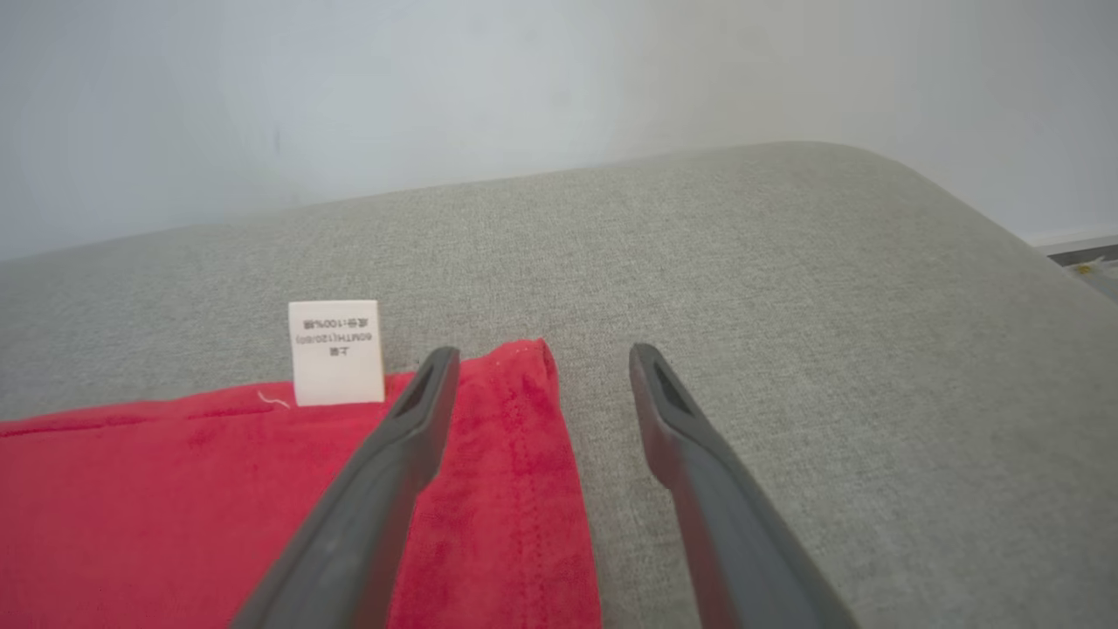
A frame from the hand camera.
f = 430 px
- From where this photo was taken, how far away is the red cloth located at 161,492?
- 12.2 cm
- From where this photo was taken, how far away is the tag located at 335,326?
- 13.2 cm
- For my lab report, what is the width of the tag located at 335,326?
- 2.6 cm
